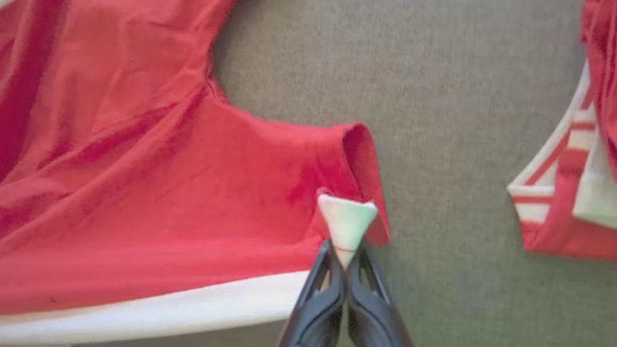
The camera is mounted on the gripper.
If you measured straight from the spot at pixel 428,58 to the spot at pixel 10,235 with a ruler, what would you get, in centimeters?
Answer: approximately 27.4 cm
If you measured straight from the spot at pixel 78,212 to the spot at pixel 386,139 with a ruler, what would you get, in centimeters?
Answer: approximately 19.2 cm
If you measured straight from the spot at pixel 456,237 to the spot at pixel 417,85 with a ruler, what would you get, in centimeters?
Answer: approximately 8.7 cm
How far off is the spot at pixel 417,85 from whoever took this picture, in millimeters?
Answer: approximately 195 mm
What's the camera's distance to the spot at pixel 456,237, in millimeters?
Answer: approximately 170 mm
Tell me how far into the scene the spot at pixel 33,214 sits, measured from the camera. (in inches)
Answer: approximately 9.3 in
